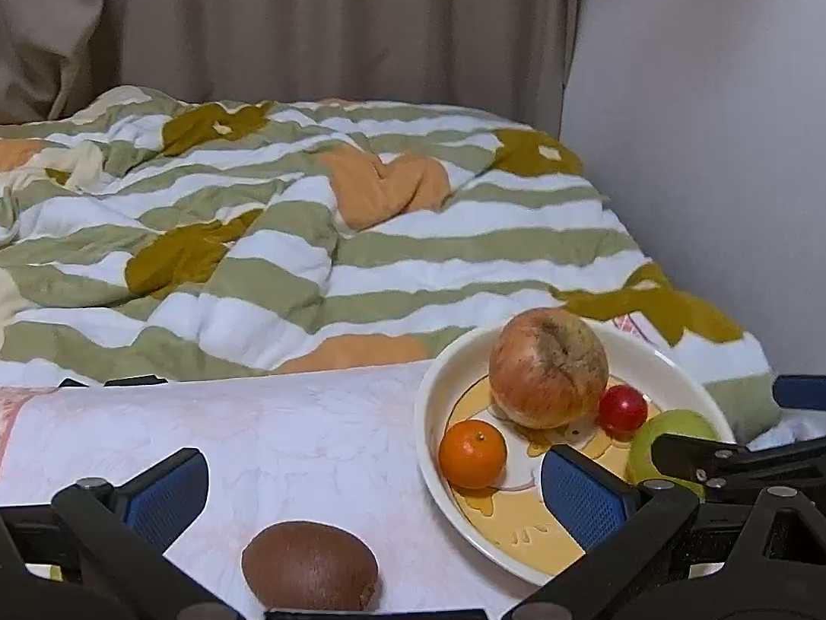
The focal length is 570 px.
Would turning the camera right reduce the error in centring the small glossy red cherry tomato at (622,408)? yes
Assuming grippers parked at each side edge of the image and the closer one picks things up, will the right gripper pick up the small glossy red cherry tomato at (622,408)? yes
